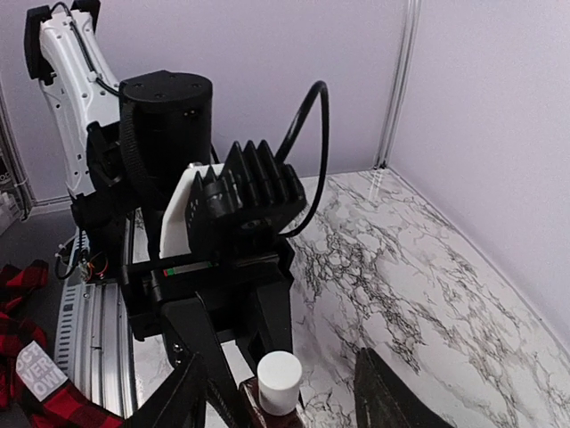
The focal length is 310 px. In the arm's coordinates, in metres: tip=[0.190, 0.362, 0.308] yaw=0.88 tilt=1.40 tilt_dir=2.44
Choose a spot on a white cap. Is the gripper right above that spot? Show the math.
White cap: pixel (280, 369)
Where the gripper would land: (280, 368)
Error right in the picture ≈ 0.000 m
Error up in the picture ≈ 0.000 m
Picture right, in the arm's axes = (cos(yaw), sin(yaw)) = (cos(0.88), sin(0.88)) = (0.637, 0.771)
Picture up, in the arm's axes = (-sin(yaw), cos(yaw)) = (-0.771, 0.637)
Move = error right × picture right + error up × picture up = 0.000 × (0.637, 0.771) + 0.000 × (-0.771, 0.637) = (0.000, 0.000) m
Target = tip + move = (0.190, 0.362) + (0.000, 0.000) = (0.190, 0.362) m
Length of the move = √(0.000² + 0.000²) = 0.000 m
Lined up (within 0.02 m)? 0.000 < 0.02, so yes
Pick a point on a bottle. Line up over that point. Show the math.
Bottle: pixel (270, 394)
Where the gripper would land: (280, 368)
Error right in the picture ≈ -0.003 m
Error up in the picture ≈ -0.006 m
Picture right, in the arm's axes = (cos(yaw), sin(yaw)) = (cos(0.88), sin(0.88)) = (0.637, 0.771)
Picture up, in the arm's axes = (-sin(yaw), cos(yaw)) = (-0.771, 0.637)
Move = error right × picture right + error up × picture up = -0.003 × (0.637, 0.771) + (-0.006) × (-0.771, 0.637) = (0.003, -0.006) m
Target = tip + move = (0.190, 0.362) + (0.003, -0.006) = (0.193, 0.356) m
Length of the move = √(0.003² + (-0.006)²) = 0.007 m
Lined up before moving (within 0.02 m)? 0.007 < 0.02, so yes
